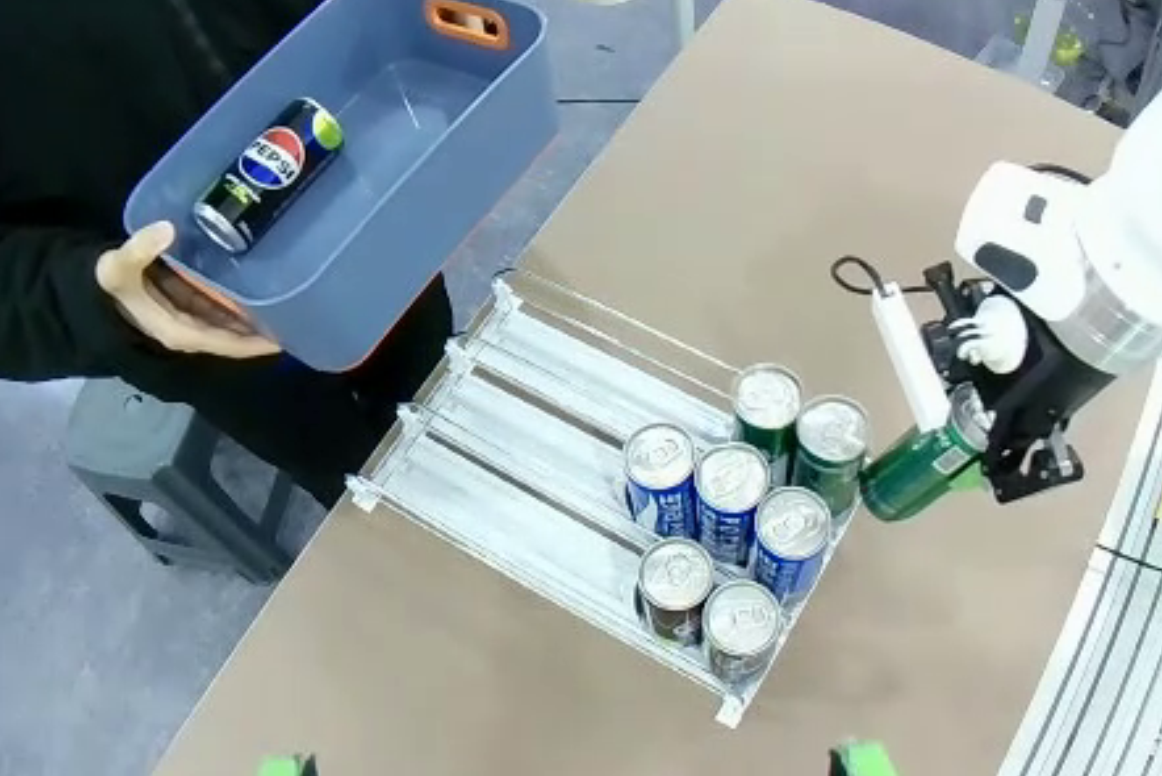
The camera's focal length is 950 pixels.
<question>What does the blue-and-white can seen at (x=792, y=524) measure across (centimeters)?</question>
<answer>Best guess: 4.7 cm.</answer>
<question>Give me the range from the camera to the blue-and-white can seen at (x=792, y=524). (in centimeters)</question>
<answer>I'd say 61.6 cm.</answer>
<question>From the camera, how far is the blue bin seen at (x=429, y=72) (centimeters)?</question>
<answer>About 69.1 cm.</answer>
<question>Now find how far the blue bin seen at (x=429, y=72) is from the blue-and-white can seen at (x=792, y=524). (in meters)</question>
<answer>Straight line: 0.440 m.</answer>
